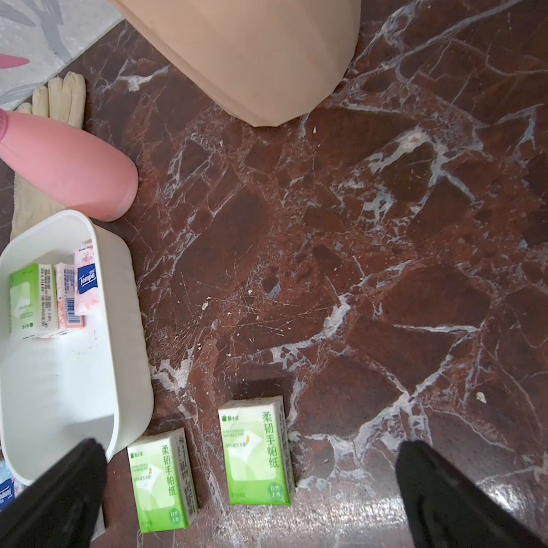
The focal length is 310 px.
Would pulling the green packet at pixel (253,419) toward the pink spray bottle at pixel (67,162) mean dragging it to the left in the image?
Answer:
yes
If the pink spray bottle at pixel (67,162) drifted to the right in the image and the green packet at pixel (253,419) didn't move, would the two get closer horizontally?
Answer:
yes
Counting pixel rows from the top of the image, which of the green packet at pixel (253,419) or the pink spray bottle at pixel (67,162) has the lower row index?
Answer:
the pink spray bottle
